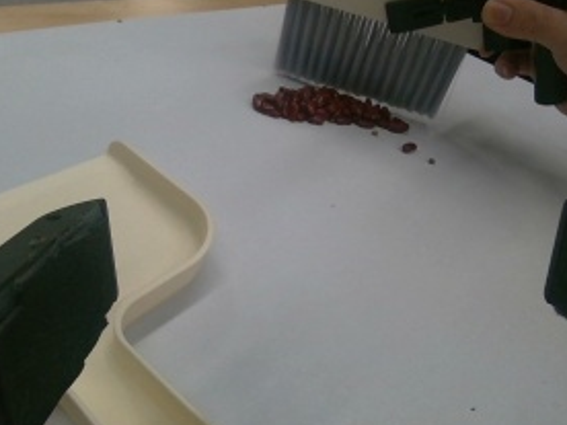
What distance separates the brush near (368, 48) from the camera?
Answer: 36.5 cm
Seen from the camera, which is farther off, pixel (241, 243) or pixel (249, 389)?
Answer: pixel (241, 243)
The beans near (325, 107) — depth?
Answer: 35.9 cm
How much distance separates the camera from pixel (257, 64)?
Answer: 41.1 cm
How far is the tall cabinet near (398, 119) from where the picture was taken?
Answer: tall cabinet not visible
